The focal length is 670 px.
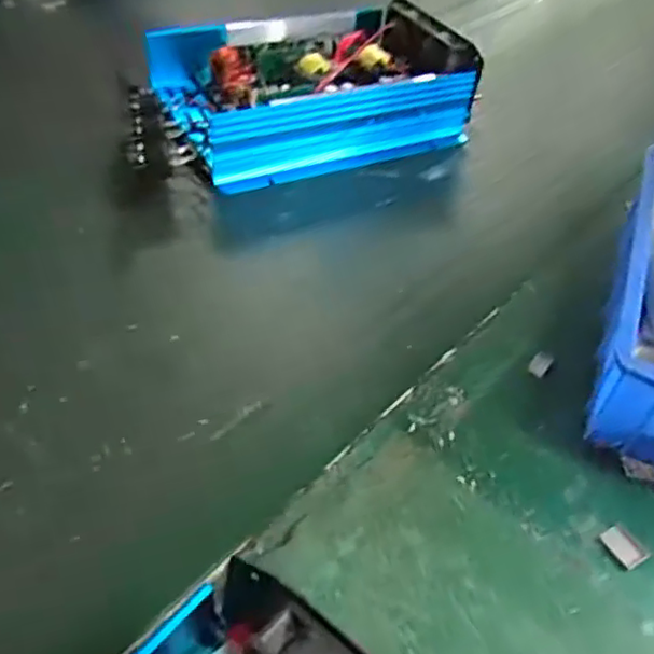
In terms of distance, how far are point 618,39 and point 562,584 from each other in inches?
91.68

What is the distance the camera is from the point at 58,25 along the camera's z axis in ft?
3.165

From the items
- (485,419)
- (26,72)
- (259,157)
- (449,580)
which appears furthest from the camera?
(26,72)

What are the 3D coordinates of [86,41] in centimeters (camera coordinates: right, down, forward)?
(-34.9, -41.5, 99.7)

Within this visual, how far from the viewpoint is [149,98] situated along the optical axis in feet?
2.225

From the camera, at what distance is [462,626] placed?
347 mm

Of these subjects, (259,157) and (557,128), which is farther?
(557,128)

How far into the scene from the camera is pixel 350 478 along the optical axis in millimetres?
403

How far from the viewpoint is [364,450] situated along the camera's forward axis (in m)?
0.420

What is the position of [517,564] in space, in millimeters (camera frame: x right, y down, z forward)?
(109, 135, 374)

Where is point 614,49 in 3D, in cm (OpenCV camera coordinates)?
(95.9, -92.5, 224.4)

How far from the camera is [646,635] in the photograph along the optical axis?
1.155 feet

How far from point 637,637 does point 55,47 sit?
1.004 m

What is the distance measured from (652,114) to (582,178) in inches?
14.20

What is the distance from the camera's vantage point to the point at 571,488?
415 millimetres

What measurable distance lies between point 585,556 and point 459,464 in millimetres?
89

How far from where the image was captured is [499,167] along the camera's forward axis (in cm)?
270.1

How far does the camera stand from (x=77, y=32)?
985 mm

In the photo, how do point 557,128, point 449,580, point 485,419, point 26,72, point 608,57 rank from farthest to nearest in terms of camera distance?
point 557,128 → point 608,57 → point 26,72 → point 485,419 → point 449,580

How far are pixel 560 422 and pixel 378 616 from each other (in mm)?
191

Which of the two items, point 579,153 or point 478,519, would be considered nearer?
point 478,519

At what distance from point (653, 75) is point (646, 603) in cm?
231.0
